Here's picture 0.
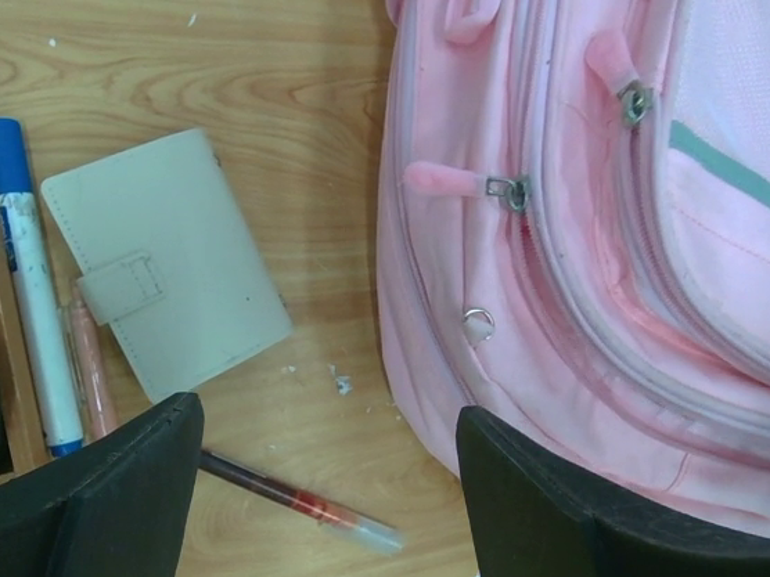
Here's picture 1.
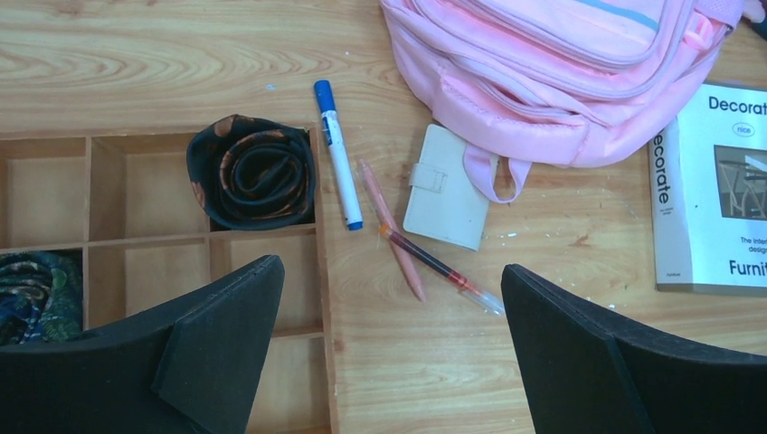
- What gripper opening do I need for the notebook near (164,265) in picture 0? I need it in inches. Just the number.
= 3
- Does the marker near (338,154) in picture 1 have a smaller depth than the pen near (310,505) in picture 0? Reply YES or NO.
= NO.
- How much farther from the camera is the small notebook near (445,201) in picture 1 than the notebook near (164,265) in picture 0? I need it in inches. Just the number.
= 4
